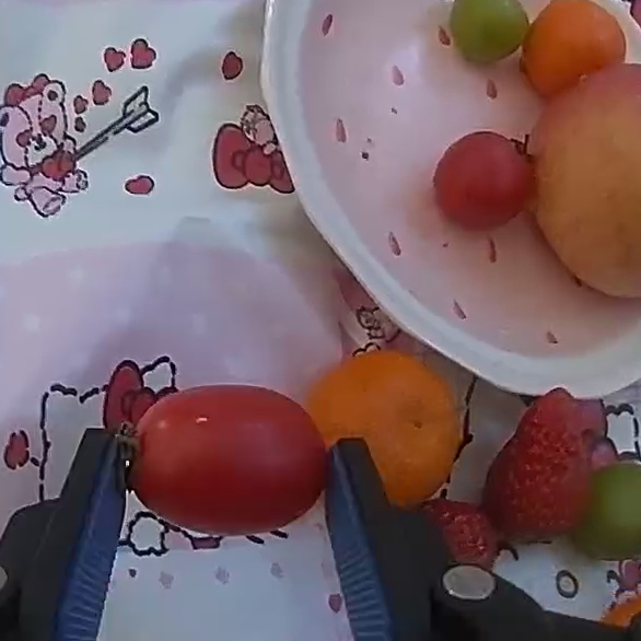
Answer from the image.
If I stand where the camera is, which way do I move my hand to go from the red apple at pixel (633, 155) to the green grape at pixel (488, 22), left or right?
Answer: left
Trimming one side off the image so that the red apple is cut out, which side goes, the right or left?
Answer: right
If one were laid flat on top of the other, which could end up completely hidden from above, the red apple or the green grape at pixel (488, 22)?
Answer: the green grape
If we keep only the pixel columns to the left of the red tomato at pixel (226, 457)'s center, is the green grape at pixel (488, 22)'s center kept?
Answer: no
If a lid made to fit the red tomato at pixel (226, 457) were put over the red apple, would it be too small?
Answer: yes
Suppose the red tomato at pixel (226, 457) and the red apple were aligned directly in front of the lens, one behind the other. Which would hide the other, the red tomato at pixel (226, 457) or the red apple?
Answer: the red tomato
